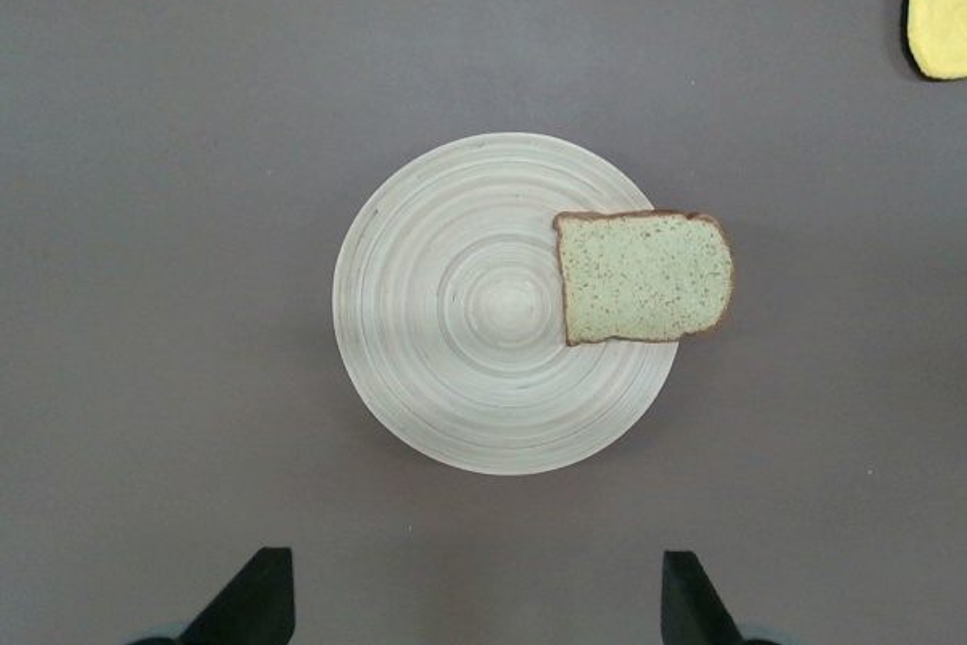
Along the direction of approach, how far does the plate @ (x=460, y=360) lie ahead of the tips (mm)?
406
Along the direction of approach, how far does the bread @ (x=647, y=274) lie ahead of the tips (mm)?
357
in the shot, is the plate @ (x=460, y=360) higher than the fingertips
yes
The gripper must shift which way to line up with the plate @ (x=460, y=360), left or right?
left
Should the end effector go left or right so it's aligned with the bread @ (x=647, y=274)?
right
